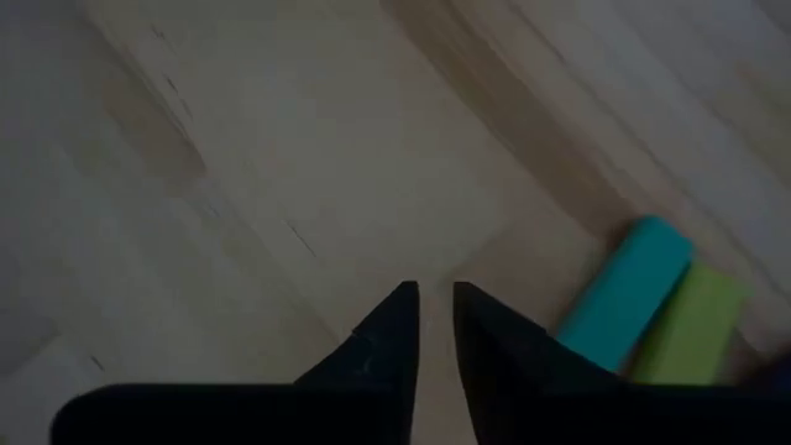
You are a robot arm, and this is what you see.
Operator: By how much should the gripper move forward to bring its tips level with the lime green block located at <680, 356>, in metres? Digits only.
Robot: 0.030
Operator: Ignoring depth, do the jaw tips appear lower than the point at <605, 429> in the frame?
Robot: no
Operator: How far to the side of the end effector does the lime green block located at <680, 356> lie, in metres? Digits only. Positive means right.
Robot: +0.097
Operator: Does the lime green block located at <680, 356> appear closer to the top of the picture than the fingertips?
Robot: no
